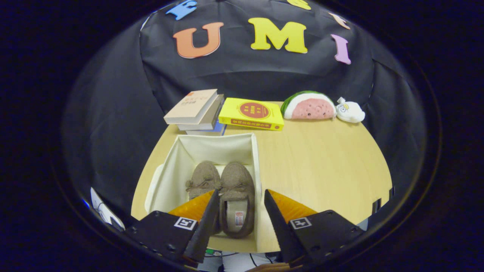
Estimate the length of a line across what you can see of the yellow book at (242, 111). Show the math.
True size ≈ 26.5 cm
Edge pixels: (221, 109), (282, 117)
Size in pixels = √((282 − 221)² + (117 − 109)²) = 62 px
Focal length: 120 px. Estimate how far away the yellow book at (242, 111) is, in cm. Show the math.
Depth = focal length × true size / size in pixels = 120 × 26.5 / 62 = 51.3 cm
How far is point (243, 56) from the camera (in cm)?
58.5
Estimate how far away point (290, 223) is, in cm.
6.0
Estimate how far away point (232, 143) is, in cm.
26.5
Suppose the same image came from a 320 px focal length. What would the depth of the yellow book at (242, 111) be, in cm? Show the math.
Depth = focal length × true size / size in pixels = 320 × 26.5 / 62 = 136.8 cm
